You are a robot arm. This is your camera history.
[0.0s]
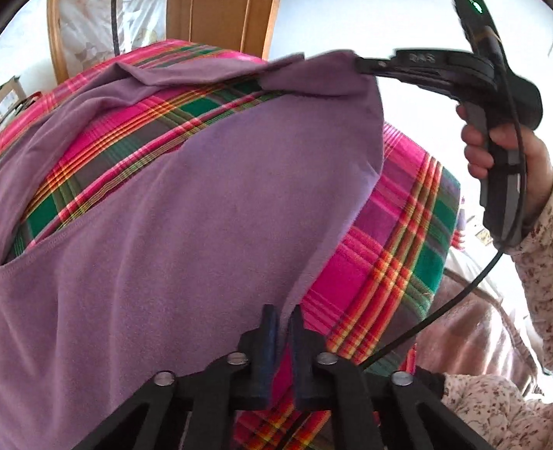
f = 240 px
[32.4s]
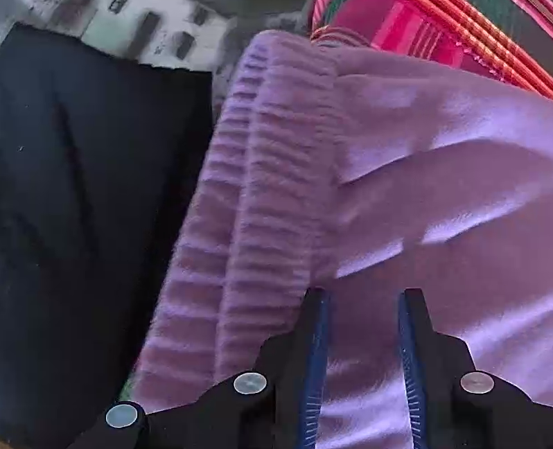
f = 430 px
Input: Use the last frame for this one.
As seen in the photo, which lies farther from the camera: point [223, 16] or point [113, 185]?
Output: point [223, 16]
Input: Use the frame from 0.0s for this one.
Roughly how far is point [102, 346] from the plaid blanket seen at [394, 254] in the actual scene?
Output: 21.1 centimeters
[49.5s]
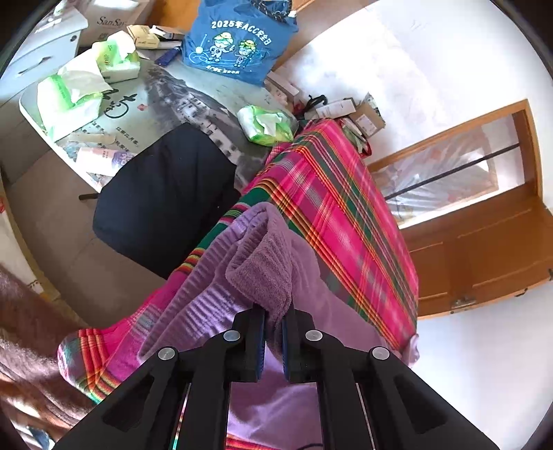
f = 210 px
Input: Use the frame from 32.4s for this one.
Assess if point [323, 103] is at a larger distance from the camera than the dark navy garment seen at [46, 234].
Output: no
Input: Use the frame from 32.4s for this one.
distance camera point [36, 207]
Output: 19.6 centimeters
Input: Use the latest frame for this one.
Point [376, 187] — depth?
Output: 62.1 centimeters
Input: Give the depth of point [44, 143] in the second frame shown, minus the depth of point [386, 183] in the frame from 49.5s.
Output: -144.9 centimeters
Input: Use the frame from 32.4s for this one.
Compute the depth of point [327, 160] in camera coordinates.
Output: 12.8 centimeters
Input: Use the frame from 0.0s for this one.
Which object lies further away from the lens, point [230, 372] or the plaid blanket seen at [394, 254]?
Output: the plaid blanket seen at [394, 254]
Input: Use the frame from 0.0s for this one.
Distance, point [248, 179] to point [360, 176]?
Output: 9.9 centimeters
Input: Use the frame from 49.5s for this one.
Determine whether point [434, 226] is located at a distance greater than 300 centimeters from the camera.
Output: no
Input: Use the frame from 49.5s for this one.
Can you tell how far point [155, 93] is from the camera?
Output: 31.1 centimeters
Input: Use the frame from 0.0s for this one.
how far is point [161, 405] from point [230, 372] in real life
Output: 2.6 centimeters
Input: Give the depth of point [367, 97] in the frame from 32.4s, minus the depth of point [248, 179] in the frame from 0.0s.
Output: -4.7 centimeters
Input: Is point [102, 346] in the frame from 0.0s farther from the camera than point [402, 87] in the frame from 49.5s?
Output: no
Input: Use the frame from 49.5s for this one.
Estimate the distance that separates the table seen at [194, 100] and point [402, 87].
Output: 125.1 centimeters
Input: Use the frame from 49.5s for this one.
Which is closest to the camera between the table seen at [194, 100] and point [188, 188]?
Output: point [188, 188]
